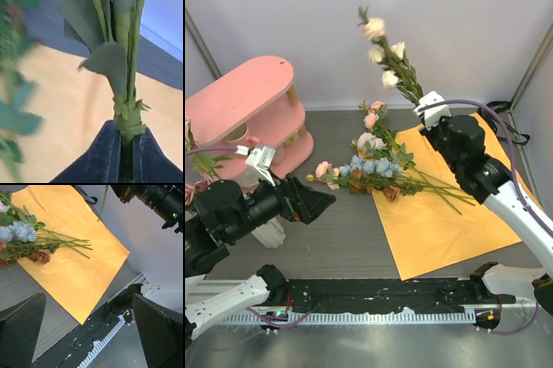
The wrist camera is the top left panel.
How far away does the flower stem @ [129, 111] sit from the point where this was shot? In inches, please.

Roughly 4.8 in from the viewpoint.

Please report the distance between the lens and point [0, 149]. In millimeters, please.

Depth: 431 mm.

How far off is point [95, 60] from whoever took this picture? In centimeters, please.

Its depth is about 11.8 cm.

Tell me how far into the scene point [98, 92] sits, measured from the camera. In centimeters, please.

Roughly 54.4 cm from the viewpoint.

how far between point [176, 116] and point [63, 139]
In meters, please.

~0.192 m

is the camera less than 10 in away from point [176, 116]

no

